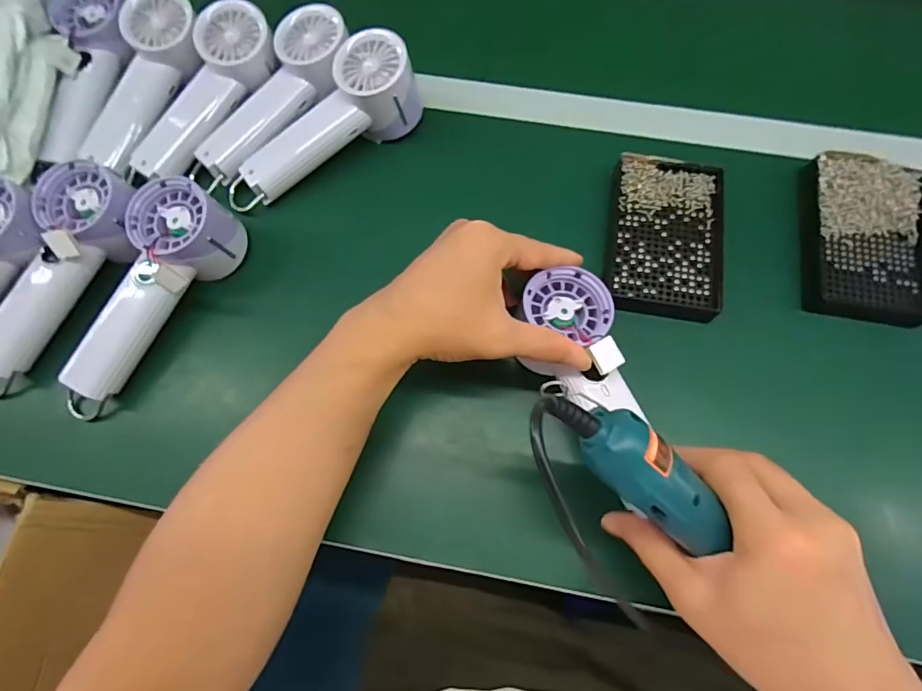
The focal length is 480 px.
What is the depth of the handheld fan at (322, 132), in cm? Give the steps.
Endpoints: (228, 190), (419, 93)
Real span ≈ 19.1 cm
Span in pixels = √((419 − 228)² + (190 − 93)²) = 214 px
Depth = focal length × real span / span in pixels = 480 × 19.1 / 214 = 42.8 cm
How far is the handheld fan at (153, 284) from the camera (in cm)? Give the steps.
Endpoints: (237, 218), (66, 404)
Real span ≈ 19.2 cm
Span in pixels = √((237 − 66)² + (404 − 218)²) = 253 px
Depth = focal length × real span / span in pixels = 480 × 19.2 / 253 = 36.4 cm
